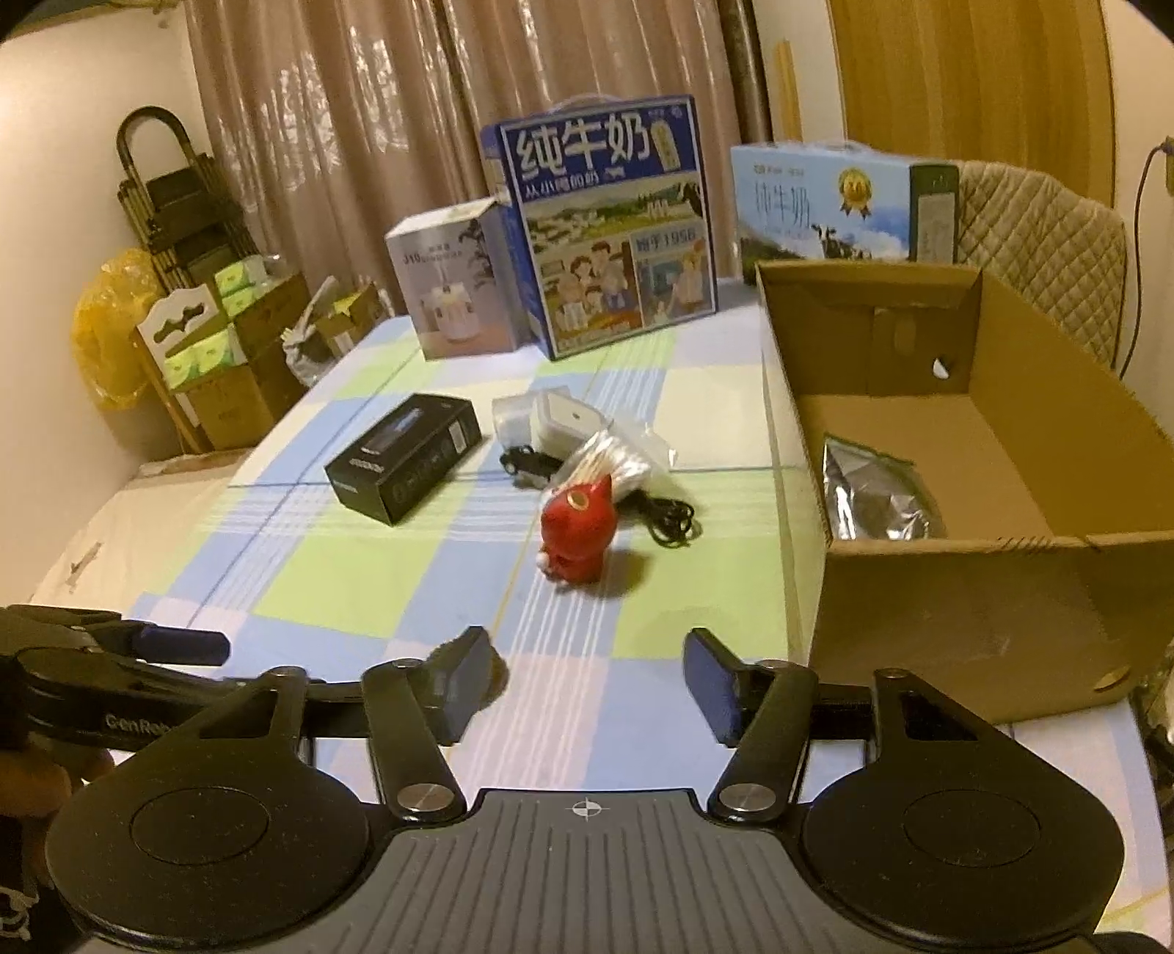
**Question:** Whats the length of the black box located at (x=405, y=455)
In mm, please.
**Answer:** 141

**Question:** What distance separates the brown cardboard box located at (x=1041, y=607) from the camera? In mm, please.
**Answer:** 149

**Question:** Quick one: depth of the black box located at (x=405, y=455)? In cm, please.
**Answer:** 42.8

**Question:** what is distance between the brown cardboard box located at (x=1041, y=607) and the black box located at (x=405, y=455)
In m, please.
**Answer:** 0.428

